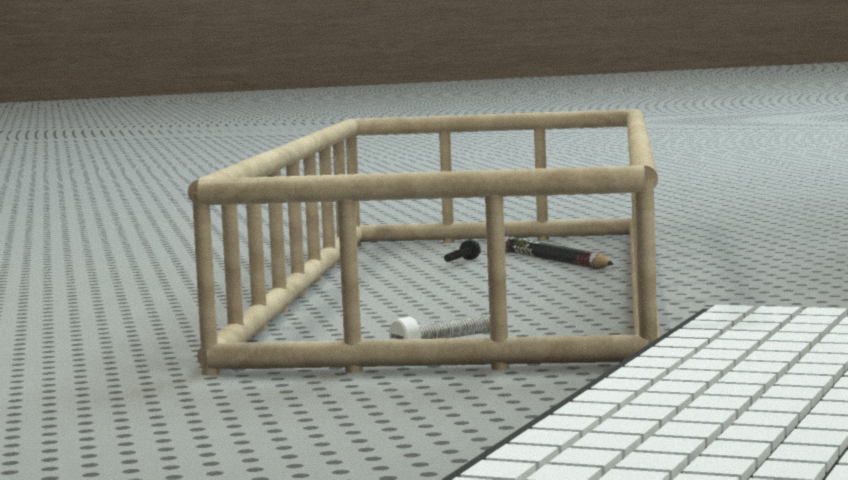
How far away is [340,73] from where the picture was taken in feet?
12.750

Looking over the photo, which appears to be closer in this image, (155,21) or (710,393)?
(710,393)

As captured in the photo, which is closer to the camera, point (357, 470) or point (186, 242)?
point (357, 470)

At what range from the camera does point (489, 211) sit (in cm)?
69.6

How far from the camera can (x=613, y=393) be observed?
0.573m

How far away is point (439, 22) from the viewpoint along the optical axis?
154.32 inches

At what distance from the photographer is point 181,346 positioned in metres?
0.785

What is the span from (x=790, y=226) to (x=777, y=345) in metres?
0.492

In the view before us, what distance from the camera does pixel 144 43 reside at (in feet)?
12.433

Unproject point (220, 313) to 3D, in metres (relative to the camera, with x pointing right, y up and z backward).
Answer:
(-0.101, -0.036, -0.871)

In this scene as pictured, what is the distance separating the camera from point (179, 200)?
57.23 inches

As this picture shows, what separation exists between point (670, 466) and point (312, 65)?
3436mm

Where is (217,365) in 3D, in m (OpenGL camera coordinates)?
(-0.084, -0.051, -0.715)

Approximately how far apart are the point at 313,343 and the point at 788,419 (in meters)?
0.240

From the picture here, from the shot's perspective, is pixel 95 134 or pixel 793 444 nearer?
pixel 793 444

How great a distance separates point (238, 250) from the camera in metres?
0.762
